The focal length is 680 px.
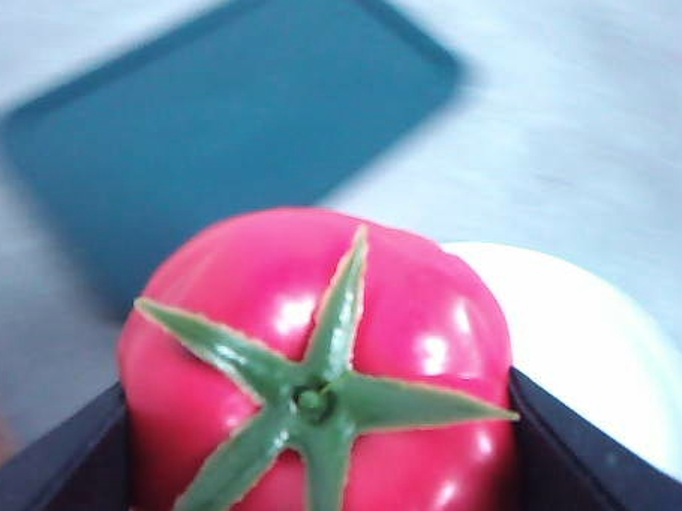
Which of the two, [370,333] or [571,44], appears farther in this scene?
[571,44]

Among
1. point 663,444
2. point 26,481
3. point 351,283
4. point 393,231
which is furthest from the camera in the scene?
point 663,444

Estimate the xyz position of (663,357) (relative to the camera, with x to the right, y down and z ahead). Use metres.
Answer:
(0.162, 0.051, 0.351)

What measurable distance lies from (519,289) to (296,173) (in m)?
0.14

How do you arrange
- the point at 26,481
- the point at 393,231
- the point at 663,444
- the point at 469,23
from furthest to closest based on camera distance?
the point at 469,23 → the point at 663,444 → the point at 393,231 → the point at 26,481

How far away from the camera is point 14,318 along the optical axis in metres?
0.33

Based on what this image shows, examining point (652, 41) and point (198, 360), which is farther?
point (652, 41)

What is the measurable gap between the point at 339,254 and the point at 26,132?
0.33 m

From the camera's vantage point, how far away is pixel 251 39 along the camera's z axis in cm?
44.0

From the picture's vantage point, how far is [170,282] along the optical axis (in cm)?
11.8

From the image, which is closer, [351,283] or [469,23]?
[351,283]

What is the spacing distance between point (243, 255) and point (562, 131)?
369 mm

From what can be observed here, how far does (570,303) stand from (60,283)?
0.865ft

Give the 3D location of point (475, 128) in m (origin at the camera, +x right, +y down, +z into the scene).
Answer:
(0.085, -0.081, 0.430)

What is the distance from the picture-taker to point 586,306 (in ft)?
1.19

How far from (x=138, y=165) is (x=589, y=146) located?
278 millimetres

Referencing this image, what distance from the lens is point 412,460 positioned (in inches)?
4.10

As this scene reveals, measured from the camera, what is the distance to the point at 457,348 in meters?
0.11

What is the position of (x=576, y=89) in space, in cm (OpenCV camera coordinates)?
(15.8, -11.2, 45.8)

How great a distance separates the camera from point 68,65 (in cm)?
41.3

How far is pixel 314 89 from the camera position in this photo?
42.5 cm

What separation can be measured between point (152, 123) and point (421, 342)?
1.072ft

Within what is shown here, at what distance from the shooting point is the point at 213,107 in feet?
1.34
